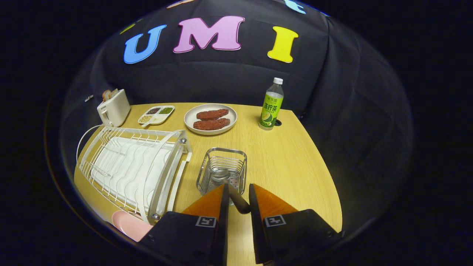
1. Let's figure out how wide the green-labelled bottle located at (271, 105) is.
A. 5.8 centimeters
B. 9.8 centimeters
A
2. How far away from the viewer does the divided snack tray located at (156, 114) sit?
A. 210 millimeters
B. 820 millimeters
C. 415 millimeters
C
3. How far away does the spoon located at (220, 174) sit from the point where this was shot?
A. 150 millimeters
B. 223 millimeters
B
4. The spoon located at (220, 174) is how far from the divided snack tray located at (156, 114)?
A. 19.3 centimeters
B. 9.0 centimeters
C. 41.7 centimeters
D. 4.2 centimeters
C
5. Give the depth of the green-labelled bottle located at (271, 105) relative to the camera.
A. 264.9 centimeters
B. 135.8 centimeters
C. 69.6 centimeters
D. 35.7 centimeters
D
